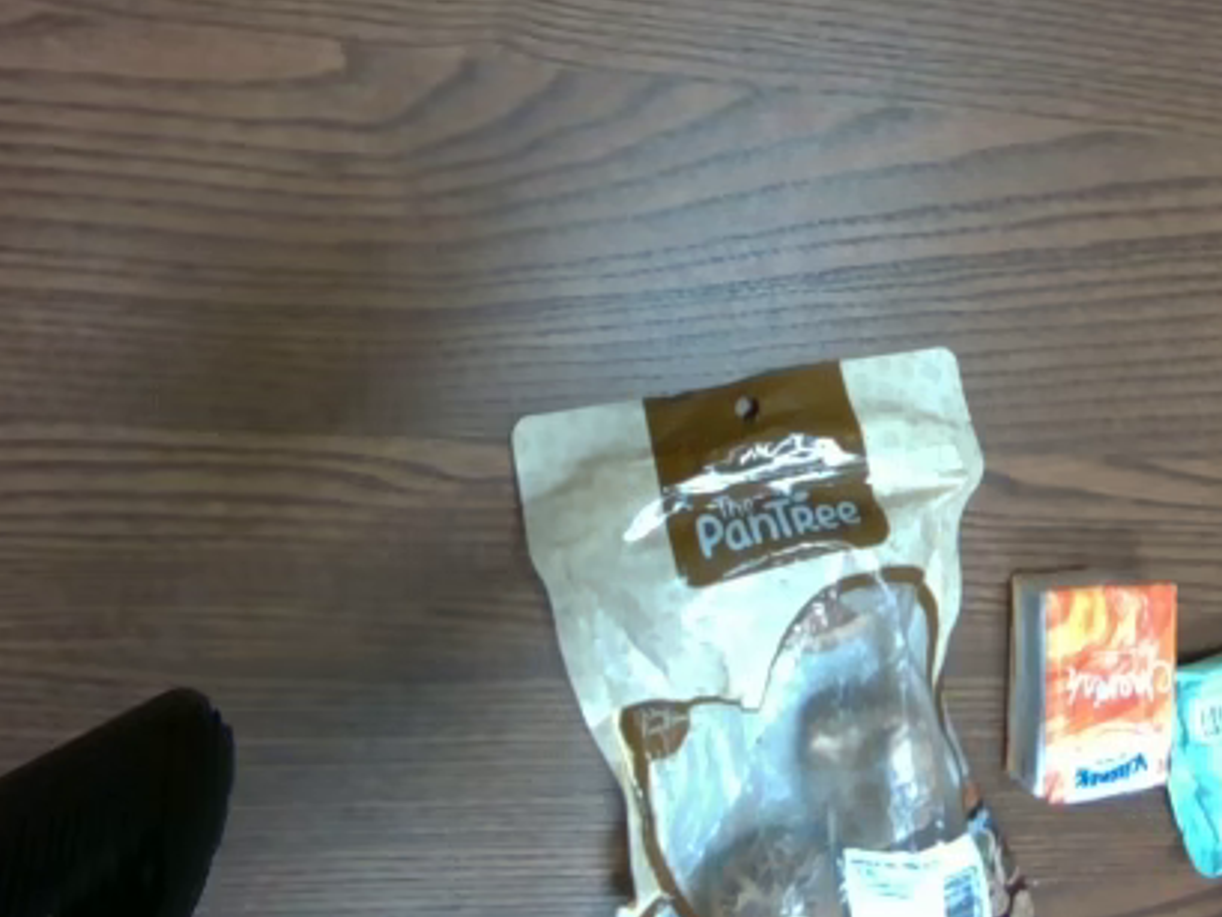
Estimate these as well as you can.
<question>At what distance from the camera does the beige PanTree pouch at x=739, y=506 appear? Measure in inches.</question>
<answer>Around 12.1 inches.</answer>
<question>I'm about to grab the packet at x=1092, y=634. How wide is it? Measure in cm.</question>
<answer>Around 5.5 centimetres.</answer>
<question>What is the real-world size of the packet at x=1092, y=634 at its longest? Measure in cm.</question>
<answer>Around 7.7 centimetres.</answer>
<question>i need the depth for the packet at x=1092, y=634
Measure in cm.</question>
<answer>Around 33.2 centimetres.</answer>
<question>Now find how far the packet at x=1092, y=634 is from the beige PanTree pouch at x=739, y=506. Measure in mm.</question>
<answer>Around 132 millimetres.</answer>
